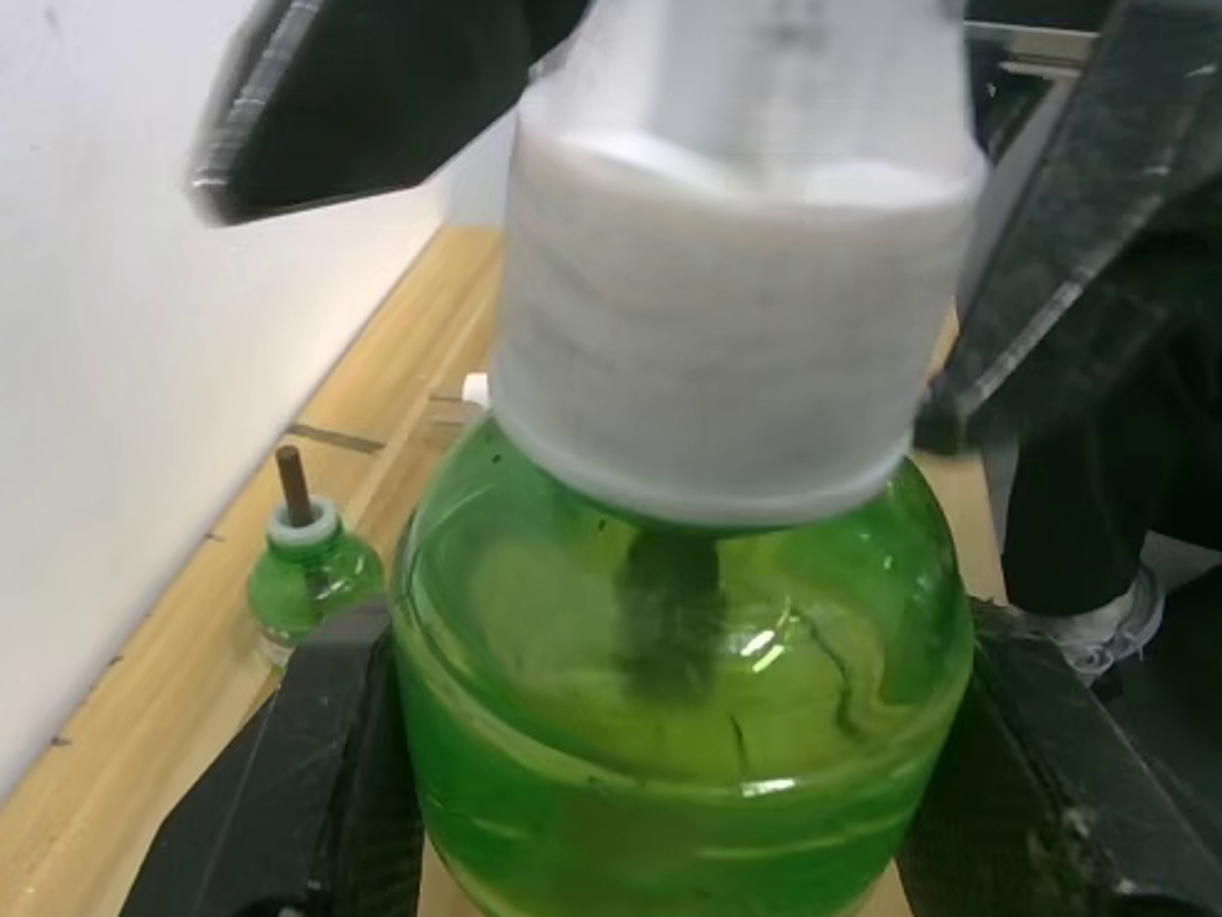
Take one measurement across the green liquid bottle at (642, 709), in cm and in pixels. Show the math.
Physical size ≈ 3.8 cm
Endpoints: (402, 684), (943, 742)
Size in the image = √((943 − 402)² + (742 − 684)²) = 544 px
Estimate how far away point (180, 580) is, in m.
0.34
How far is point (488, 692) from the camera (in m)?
0.06
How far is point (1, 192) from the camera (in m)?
0.25
